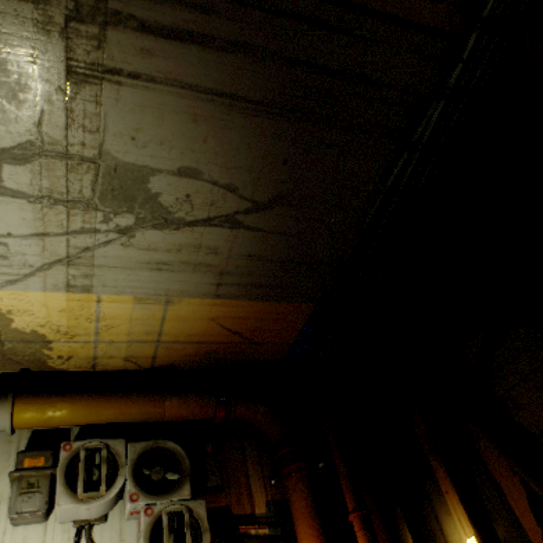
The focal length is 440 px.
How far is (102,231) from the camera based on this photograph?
4.91 metres

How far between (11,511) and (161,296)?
10.2 ft

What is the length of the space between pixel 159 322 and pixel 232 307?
1068 millimetres

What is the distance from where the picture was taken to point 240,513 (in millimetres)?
6361

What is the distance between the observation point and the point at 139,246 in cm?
519

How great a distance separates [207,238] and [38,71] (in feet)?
7.85

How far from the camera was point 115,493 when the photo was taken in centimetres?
550

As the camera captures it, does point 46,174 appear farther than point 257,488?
No

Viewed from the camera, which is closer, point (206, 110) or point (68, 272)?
point (206, 110)

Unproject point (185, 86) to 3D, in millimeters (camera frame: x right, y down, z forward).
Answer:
(-775, -1641, 3968)

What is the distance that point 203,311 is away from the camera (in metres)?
6.32

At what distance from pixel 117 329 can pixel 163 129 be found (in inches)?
124

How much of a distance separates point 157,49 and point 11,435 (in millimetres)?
5209

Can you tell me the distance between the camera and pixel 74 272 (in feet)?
17.3

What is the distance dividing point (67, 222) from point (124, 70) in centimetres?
180

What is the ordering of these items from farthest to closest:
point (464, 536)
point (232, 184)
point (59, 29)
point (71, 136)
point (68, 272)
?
point (464, 536)
point (68, 272)
point (232, 184)
point (71, 136)
point (59, 29)

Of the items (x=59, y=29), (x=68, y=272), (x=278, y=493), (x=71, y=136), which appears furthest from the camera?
(x=278, y=493)

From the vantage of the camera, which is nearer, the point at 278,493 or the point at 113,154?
the point at 113,154

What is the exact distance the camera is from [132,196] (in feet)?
15.3

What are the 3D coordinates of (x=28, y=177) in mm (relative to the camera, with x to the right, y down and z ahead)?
(-2355, -910, 4261)

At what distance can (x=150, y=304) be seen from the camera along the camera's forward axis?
5974 millimetres

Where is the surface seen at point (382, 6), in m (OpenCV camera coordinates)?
(0.94, -2.26, 3.84)

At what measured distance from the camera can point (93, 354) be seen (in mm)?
6511
